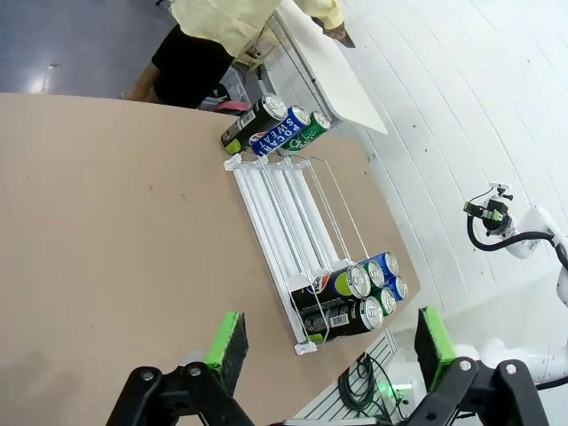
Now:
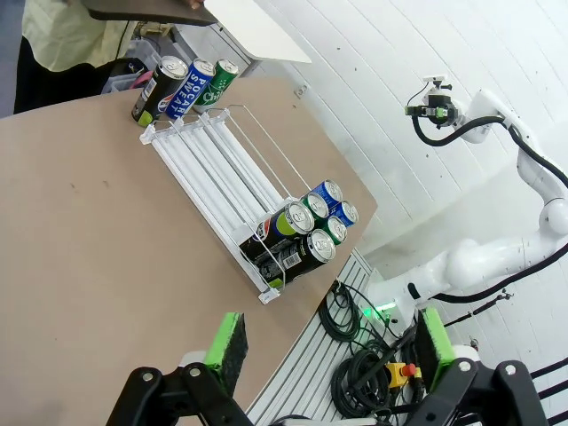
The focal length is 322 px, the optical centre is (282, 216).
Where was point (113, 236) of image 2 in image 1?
[177, 248]
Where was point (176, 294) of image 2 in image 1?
[221, 321]
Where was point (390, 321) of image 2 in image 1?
[402, 402]
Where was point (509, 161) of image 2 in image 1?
[550, 271]
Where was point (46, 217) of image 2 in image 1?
[117, 208]
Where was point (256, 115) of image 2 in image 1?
[331, 173]
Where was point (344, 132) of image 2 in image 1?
[401, 209]
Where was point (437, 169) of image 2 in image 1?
[481, 265]
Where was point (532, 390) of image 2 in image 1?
on the gripper
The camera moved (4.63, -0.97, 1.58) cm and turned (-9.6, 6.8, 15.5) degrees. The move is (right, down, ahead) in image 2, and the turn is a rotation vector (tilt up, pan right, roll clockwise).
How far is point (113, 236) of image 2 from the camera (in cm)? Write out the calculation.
In image 1: (177, 248)
Lens distortion: too large to triangulate
Depth by eye ~ 42.3 cm
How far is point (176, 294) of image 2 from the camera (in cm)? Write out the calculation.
In image 1: (221, 321)
Lens distortion: too large to triangulate
Depth by eye ~ 45.0 cm
